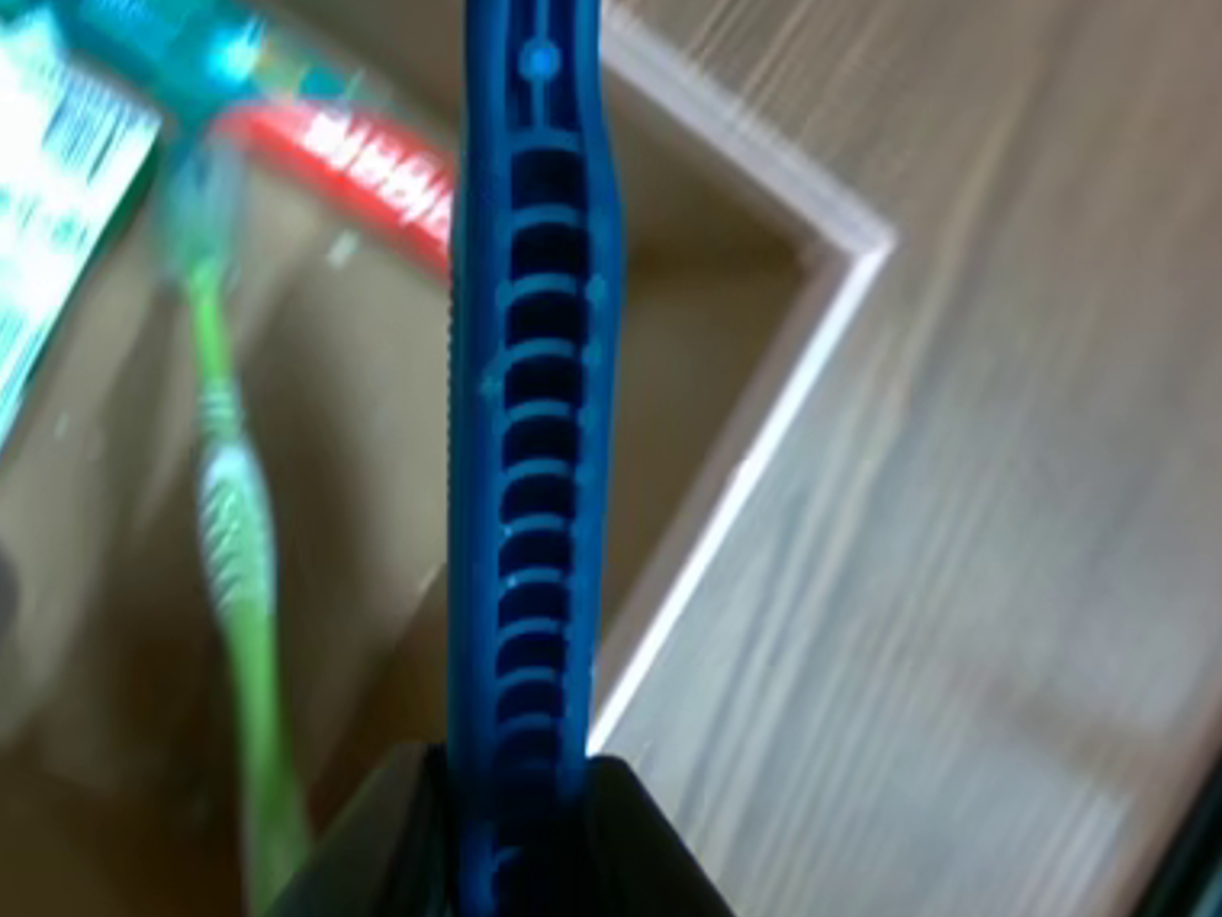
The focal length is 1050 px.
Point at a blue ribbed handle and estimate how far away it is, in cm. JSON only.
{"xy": [538, 223], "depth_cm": 7.3}
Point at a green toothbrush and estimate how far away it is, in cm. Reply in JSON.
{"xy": [200, 194], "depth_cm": 22.7}
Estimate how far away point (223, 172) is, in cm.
22.9
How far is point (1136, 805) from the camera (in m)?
0.36
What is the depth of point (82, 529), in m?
0.24
